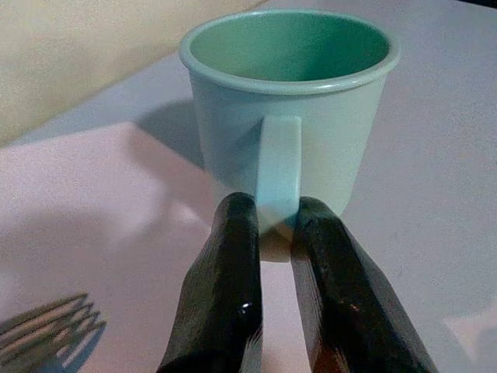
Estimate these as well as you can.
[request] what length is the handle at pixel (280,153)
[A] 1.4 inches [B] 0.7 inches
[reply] [A]
